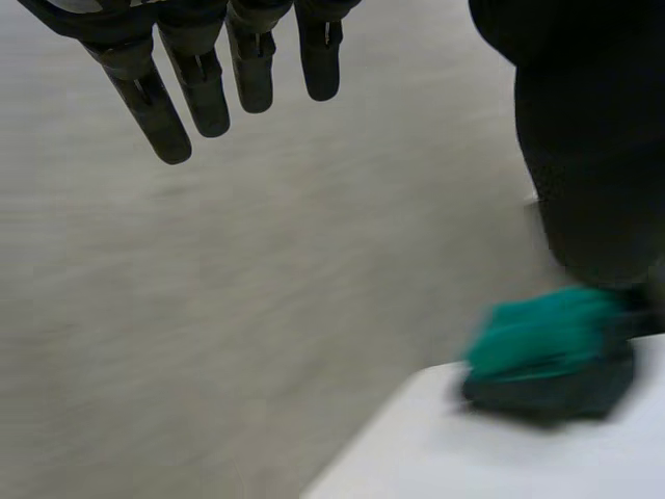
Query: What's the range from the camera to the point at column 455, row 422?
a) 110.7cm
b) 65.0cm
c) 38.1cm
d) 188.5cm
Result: b)
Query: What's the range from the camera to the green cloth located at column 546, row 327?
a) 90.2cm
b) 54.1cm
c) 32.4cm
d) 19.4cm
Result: b)
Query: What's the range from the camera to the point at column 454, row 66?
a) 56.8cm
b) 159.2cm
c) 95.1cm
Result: b)
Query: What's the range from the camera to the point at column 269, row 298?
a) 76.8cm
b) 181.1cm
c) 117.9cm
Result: a)
